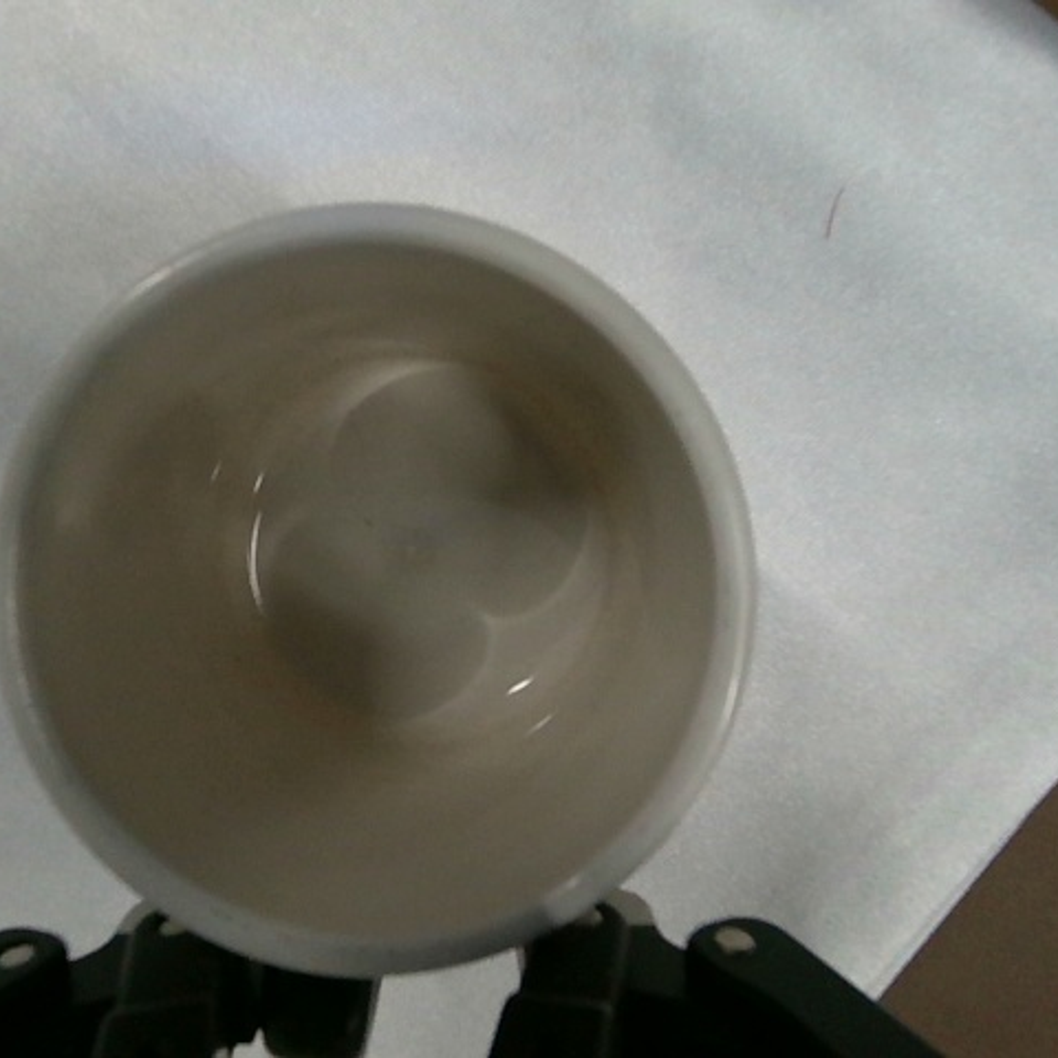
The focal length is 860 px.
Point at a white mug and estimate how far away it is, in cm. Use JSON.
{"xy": [375, 574], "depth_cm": 17.8}
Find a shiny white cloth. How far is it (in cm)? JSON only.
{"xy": [880, 210], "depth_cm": 18.3}
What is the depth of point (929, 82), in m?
0.181
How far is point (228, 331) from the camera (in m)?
0.124
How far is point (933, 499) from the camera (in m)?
0.184
